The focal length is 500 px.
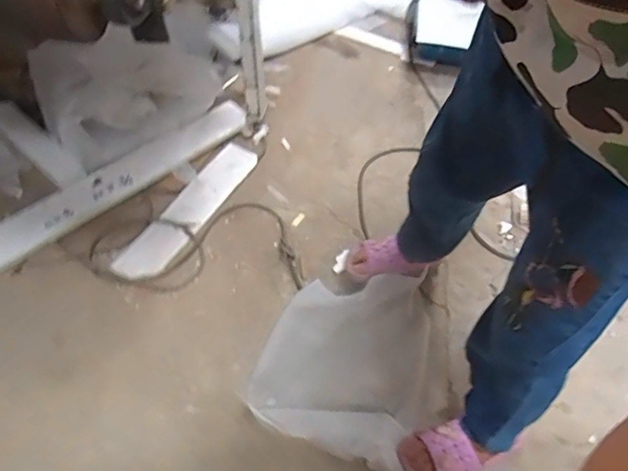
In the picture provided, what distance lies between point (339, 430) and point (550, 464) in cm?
42.5

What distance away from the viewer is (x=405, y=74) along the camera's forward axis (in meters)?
1.788

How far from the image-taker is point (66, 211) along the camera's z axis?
1.302 meters

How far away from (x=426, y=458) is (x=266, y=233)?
672 millimetres

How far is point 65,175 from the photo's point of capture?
1.433m

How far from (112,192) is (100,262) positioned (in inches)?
8.02

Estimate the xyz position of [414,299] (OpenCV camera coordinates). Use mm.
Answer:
(239, 151, 1174)

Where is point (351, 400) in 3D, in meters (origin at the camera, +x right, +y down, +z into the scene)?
(0.076, 0.332, 1.006)

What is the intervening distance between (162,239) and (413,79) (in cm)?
103.5

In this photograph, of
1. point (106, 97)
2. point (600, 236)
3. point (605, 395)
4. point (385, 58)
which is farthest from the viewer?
point (385, 58)

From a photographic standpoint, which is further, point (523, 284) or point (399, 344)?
point (399, 344)

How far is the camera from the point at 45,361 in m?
1.105

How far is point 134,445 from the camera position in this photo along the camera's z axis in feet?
3.238

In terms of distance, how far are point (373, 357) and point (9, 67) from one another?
4.629ft

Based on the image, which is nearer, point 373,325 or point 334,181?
point 373,325

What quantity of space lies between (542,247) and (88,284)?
1.027 meters

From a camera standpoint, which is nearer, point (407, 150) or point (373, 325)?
point (373, 325)

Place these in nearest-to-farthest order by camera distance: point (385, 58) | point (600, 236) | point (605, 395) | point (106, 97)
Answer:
1. point (600, 236)
2. point (605, 395)
3. point (106, 97)
4. point (385, 58)

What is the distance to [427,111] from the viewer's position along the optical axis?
5.399 feet

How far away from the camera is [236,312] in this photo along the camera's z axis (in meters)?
1.173

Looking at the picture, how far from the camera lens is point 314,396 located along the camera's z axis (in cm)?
100.2

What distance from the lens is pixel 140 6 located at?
0.627m

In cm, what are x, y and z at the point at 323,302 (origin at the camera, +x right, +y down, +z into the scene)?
(2.2, 14.8, 110.8)
